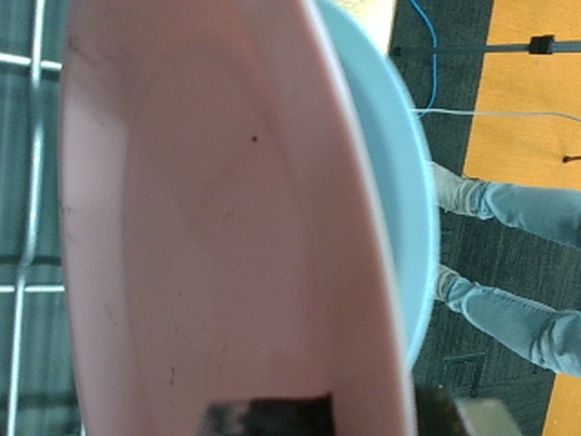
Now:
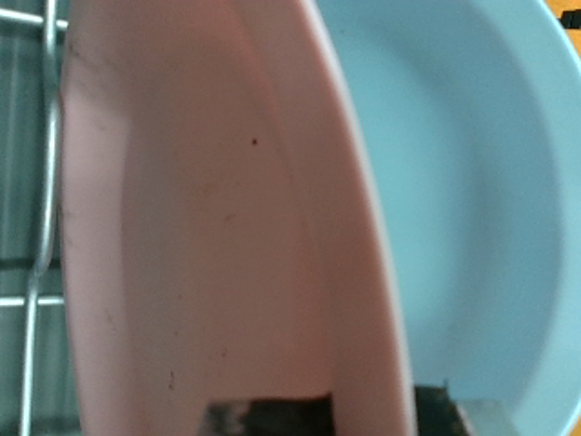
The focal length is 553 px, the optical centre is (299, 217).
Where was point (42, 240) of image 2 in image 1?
[28, 237]
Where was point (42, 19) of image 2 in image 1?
[29, 59]
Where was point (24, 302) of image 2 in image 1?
[13, 290]
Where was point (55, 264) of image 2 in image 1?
[40, 259]
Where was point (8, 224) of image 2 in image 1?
[0, 226]
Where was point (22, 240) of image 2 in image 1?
[12, 240]
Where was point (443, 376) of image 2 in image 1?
hidden
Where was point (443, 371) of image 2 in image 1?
hidden
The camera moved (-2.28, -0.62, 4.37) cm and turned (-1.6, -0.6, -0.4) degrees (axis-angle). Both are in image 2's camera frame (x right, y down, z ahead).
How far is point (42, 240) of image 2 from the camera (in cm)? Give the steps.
In image 1: (28, 237)
Lens distortion: small
Corrected for the turn = (28, 237) rotated by (1.6, 0.6, 0.4) degrees = (35, 220)
Disparity in y = 220 − 240 = -20 px
Pixels from centre = 220 − 217 = 3 px
Depth = (focal length × move down − pixels from centre × move ahead) ÷ disparity = (553 × (-0.62) − 3 × 4.37) ÷ (-20) = (-342.86 − 13.11) ÷ (-20) = -355.97 ÷ (-20) = 17.8 cm
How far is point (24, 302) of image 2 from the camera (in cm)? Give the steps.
In image 1: (13, 290)
Lens distortion: small
Corrected for the turn = (13, 290) rotated by (1.6, 0.6, 0.4) degrees = (21, 272)
Disparity in y = 272 − 302 = -30 px
Pixels from centre = 272 − 217 = 55 px
Depth = (focal length × move down − pixels from centre × move ahead) ÷ disparity = (553 × (-0.62) − 55 × 4.37) ÷ (-30) = (-342.86 − 240.35) ÷ (-30) = -583.21 ÷ (-30) = 19.4 cm
